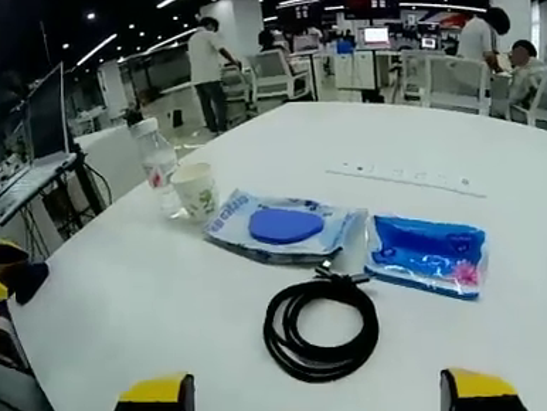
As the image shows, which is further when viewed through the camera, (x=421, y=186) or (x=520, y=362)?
(x=421, y=186)

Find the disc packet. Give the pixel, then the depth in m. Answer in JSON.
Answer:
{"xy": [282, 226], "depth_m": 0.401}

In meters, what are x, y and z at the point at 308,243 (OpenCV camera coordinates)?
(0.042, 0.046, 0.364)

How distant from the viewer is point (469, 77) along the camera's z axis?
1755 millimetres

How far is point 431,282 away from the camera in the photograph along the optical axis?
27.0 cm

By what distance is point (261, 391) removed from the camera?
8.44 inches

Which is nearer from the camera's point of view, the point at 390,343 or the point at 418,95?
the point at 390,343

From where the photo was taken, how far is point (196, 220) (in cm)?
47.5

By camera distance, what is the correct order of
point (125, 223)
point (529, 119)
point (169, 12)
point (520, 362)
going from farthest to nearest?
point (169, 12)
point (529, 119)
point (125, 223)
point (520, 362)

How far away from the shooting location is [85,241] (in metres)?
0.526

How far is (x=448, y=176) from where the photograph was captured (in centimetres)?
47.1

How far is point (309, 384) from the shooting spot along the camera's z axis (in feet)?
0.694

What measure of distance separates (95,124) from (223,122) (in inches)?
130.21

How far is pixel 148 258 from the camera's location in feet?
1.387

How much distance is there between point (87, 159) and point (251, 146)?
154.6 cm

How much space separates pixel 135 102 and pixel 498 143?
616.1 cm

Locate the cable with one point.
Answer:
[320, 326]

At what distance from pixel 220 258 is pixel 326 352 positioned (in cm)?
20.7

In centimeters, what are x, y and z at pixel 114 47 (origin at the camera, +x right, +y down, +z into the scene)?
(-330.5, -330.0, 485.3)

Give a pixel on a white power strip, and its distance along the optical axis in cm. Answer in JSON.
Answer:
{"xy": [403, 177], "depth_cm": 48.8}
